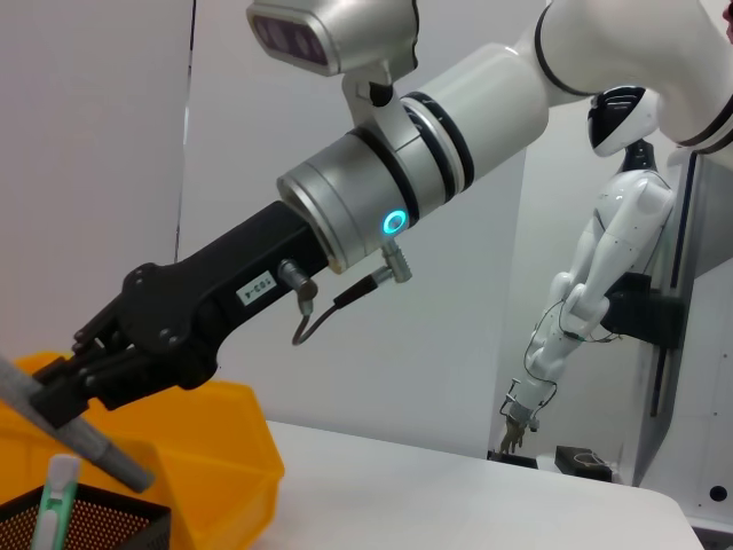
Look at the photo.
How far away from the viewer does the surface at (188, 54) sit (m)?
0.823 m
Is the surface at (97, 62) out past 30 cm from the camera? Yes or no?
yes
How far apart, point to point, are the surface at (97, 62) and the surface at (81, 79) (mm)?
30 mm
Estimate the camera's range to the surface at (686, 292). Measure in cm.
184.4 cm
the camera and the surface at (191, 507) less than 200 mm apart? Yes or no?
no
